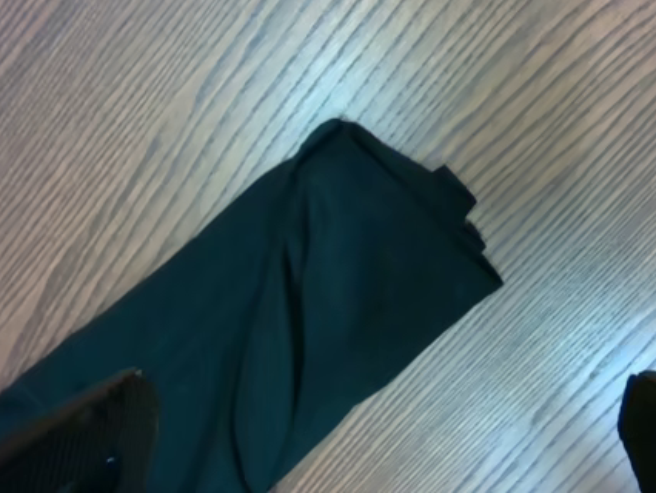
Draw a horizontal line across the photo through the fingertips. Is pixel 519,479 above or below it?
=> Below.
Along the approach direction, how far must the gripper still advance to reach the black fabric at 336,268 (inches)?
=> 7.0 inches.
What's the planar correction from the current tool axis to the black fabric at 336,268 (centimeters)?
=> 3.1 centimeters to the left and 7.8 centimeters down.
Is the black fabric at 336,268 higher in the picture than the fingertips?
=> Yes.
